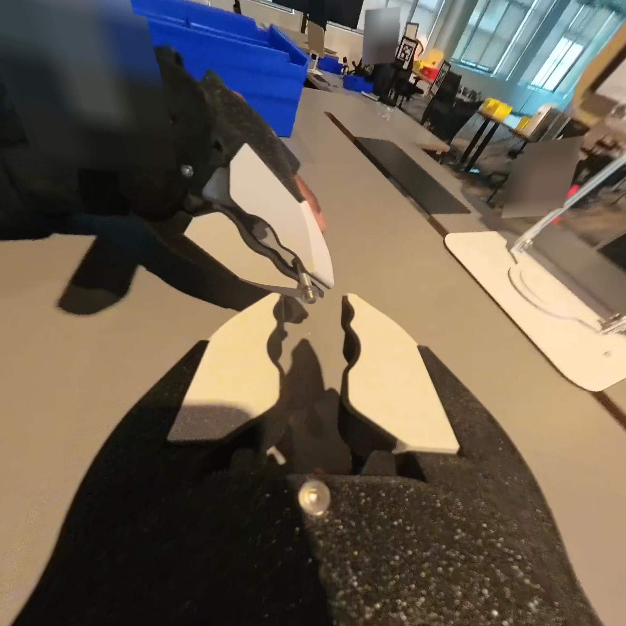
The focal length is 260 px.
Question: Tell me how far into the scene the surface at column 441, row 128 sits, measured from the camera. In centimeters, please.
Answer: It's 265.9 centimeters away.

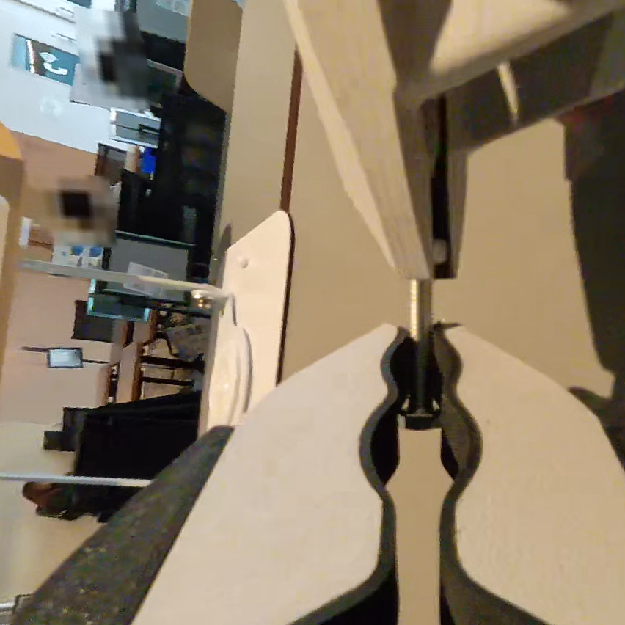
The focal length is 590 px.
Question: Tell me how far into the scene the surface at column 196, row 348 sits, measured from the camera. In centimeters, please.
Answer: It's 420.8 centimeters away.

